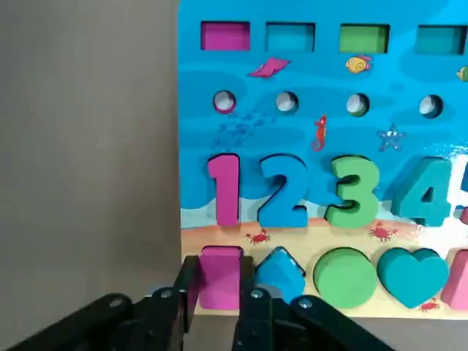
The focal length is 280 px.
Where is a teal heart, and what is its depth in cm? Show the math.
Position in the image: (413, 277)
Opposite edges: (390, 249), (435, 294)
Size in the image = sqrt((435 - 390)^2 + (294 - 249)^2) = 64 px
Real size ≈ 3.6 cm
Distance from the camera = focal length * real size / size in the image = 280 * 3.6 / 64 = 15.8 cm
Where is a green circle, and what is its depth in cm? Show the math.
Position in the image: (345, 276)
Opposite edges: (323, 256), (366, 300)
Size in the image = sqrt((366 - 323)^2 + (300 - 256)^2) = 62 px
Real size ≈ 3.6 cm
Distance from the camera = focal length * real size / size in the image = 280 * 3.6 / 62 = 16.3 cm
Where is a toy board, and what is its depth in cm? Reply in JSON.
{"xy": [324, 110], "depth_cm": 14.6}
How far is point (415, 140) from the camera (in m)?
0.15
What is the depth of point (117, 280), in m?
0.17
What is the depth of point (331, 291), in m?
0.16
